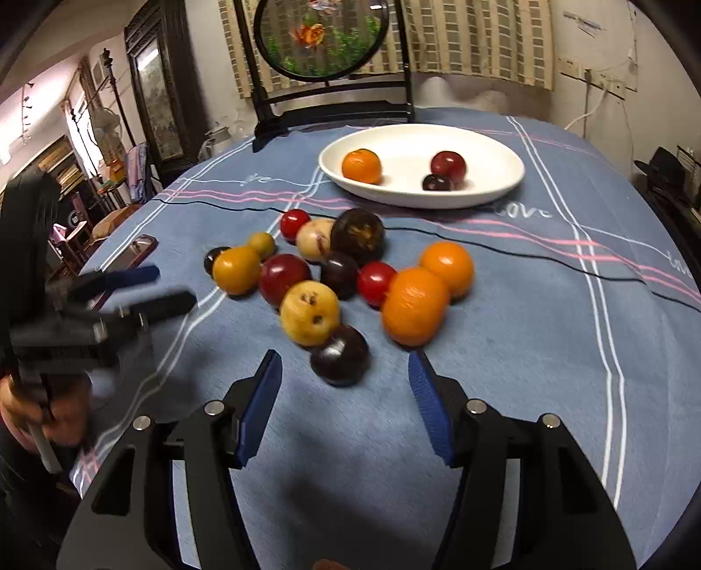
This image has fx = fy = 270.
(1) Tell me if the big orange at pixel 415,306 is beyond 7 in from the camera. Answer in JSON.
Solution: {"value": false}
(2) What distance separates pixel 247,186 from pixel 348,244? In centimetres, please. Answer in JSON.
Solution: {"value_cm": 26.0}
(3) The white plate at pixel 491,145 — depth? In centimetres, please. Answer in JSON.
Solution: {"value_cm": 30.4}
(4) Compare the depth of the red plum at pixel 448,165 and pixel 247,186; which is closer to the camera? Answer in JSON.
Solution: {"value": "red plum at pixel 448,165"}
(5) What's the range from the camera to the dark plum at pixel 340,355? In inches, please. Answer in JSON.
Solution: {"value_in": 5.4}
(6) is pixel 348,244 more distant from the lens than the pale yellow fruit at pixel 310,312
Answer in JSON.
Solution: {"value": true}
